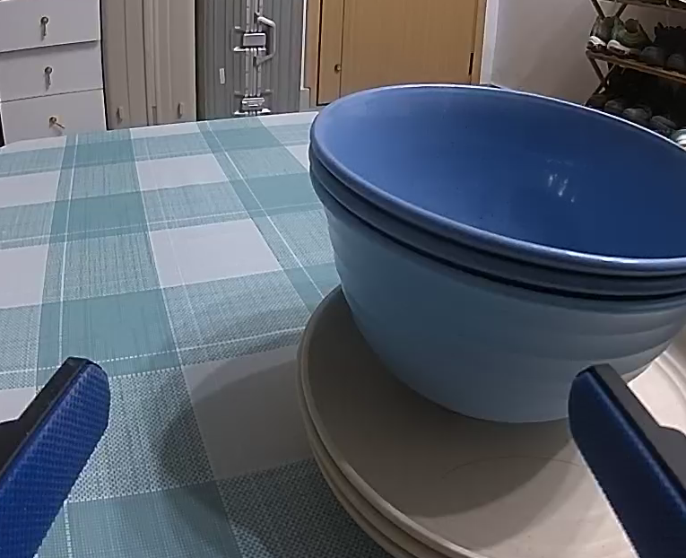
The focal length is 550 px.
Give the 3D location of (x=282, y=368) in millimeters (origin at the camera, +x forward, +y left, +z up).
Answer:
(312, 34, -51)

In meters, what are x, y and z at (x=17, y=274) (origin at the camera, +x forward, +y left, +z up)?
(0.368, 0.248, -0.004)

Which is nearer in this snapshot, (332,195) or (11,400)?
(332,195)

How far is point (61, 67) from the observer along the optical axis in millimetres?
1704

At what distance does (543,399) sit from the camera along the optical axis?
0.19 metres

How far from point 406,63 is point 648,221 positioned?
3018mm

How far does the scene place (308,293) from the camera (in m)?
0.38

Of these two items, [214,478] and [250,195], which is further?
[250,195]

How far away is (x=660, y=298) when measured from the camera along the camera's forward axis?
0.15 m

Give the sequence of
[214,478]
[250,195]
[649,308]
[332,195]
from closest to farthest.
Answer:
1. [649,308]
2. [332,195]
3. [214,478]
4. [250,195]

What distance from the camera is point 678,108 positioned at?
189.7 cm

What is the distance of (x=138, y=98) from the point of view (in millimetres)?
1890

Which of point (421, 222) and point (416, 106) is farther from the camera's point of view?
point (416, 106)

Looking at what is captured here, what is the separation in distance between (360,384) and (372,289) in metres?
0.07

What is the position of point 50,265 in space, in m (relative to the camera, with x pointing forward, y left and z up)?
(0.385, 0.227, 0.005)

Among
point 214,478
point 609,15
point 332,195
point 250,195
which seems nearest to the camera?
point 332,195

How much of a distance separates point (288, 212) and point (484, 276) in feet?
1.15

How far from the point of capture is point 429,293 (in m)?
0.17

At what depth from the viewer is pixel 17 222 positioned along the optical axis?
0.44 m

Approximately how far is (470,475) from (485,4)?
3374 millimetres

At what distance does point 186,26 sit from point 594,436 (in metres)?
2.07

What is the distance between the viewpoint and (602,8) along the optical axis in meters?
2.13

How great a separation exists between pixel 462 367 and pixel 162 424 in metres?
0.16
